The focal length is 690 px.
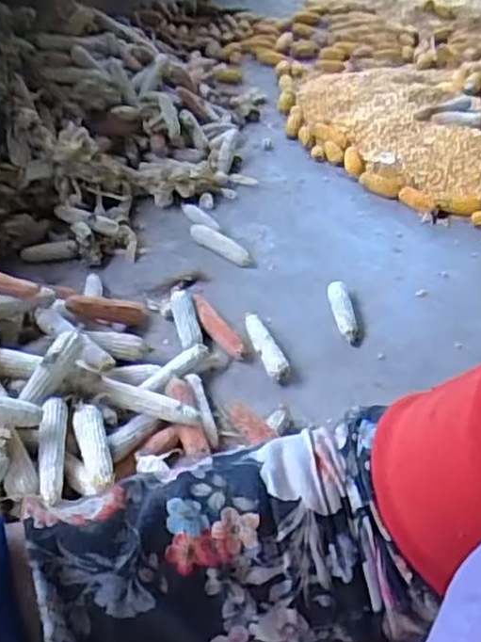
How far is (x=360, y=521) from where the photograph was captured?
326mm

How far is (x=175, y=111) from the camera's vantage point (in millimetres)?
2230

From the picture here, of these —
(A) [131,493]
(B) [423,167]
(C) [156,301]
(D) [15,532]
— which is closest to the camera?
(D) [15,532]

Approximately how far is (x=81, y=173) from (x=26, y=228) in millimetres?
194

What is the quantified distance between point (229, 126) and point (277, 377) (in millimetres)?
1355

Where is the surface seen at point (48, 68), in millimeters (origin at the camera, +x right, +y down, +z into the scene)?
(-544, -717, 2015)

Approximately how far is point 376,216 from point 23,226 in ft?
3.048

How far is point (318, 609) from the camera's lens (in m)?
0.319

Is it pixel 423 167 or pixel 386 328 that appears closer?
pixel 386 328

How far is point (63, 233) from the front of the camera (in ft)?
5.461

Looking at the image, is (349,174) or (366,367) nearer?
(366,367)

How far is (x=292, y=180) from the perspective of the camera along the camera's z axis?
6.843ft

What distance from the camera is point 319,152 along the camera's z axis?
2249 millimetres

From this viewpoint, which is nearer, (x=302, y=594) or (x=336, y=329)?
(x=302, y=594)

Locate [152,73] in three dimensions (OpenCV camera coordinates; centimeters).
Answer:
(-28.0, -79.3, 226.3)

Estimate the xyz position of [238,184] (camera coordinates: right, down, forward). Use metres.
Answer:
(-0.004, -0.393, 2.015)

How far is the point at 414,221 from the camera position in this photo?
189.5 cm

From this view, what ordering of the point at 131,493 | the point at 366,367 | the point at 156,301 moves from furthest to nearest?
the point at 156,301, the point at 366,367, the point at 131,493

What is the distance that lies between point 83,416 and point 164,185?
1001mm

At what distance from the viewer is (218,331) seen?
138.5 cm

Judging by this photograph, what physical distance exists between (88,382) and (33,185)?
78.8 centimetres

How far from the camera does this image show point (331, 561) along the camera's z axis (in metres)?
0.322

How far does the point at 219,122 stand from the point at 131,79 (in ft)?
1.111
